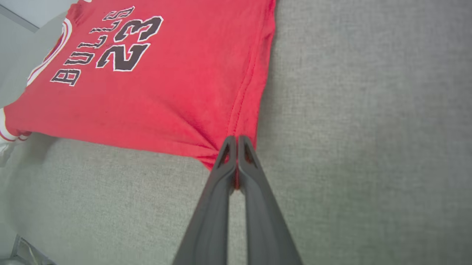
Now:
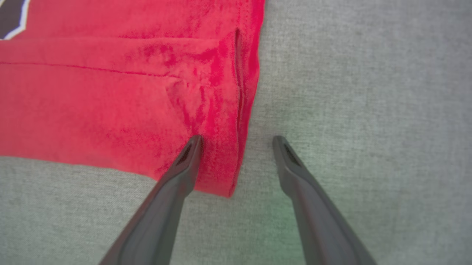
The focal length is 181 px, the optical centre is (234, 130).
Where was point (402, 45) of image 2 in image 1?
[408, 93]
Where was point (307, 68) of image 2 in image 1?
[321, 118]
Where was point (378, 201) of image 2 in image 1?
[401, 233]
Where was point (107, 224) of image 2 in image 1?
[179, 226]
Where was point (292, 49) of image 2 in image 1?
[308, 106]
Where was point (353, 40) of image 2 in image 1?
[359, 94]
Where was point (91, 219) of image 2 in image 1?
[170, 221]
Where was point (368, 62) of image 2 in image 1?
[375, 110]
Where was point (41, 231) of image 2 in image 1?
[138, 227]
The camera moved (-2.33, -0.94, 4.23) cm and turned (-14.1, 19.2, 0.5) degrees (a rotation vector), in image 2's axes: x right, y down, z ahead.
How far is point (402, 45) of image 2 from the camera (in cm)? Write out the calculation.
Same point in image 1: (408, 93)
Lens distortion: too large to triangulate
Estimated depth ≈ 10.2 cm
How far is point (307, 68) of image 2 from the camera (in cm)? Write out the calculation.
Same point in image 1: (321, 118)
Lens distortion: small
With the camera's turn undone = (321, 118) rotated by (14.1, -19.2, -0.5) degrees = (256, 74)
Shift in x = 256 - 307 = -51 px
Pixels from centre = 256 - 234 = 22 px
Depth = (focal length * move right - pixels from centre * move ahead) / shift = (181 * (-2.33) - 22 * 4.23) / (-51) = (-421.73 - 93.06) / (-51) = -514.79 / (-51) = 10.1 cm
